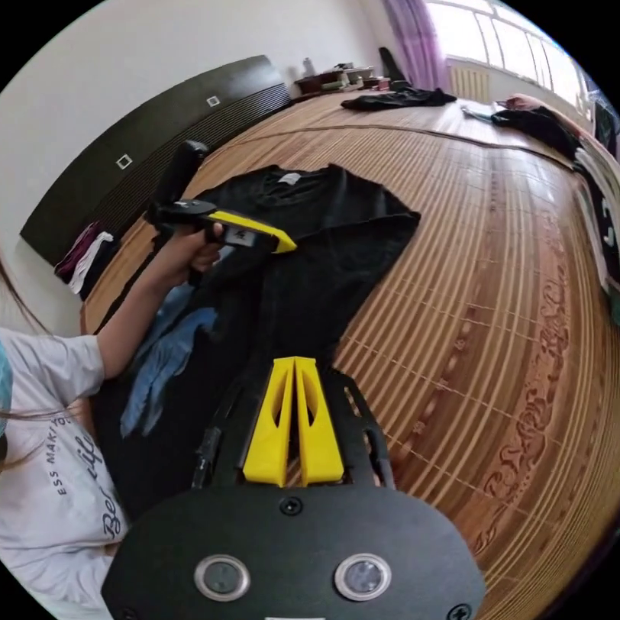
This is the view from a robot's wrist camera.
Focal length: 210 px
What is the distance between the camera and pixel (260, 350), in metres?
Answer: About 0.311 m
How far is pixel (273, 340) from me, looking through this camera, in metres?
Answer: About 0.311 m
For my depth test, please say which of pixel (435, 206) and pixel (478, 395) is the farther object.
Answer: Pixel (435, 206)
